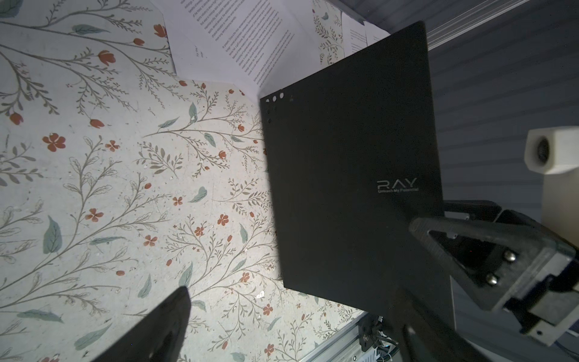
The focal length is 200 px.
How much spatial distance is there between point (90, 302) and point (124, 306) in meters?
0.031

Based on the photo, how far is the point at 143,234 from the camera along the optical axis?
0.824ft

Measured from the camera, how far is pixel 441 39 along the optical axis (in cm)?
66.8

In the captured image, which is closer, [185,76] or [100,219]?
[100,219]

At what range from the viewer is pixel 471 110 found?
24.24 inches

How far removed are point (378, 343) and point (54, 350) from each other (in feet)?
2.016

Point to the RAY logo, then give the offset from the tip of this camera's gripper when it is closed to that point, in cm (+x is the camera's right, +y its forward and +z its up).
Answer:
[397, 185], offset (11.9, 12.9, 4.6)

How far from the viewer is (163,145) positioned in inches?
10.53

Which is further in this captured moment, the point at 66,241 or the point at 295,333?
the point at 295,333

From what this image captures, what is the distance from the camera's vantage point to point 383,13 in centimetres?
57.8

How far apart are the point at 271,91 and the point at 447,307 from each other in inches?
14.70

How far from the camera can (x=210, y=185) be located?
299 mm

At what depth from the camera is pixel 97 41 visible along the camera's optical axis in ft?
0.765

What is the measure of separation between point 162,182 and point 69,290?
133 mm

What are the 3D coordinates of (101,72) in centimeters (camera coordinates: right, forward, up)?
(-21.8, 23.4, 11.7)

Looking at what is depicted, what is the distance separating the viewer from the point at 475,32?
0.609 metres

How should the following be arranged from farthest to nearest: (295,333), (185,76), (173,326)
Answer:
(295,333) > (185,76) > (173,326)

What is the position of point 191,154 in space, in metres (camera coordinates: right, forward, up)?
(-0.138, 0.287, 0.035)
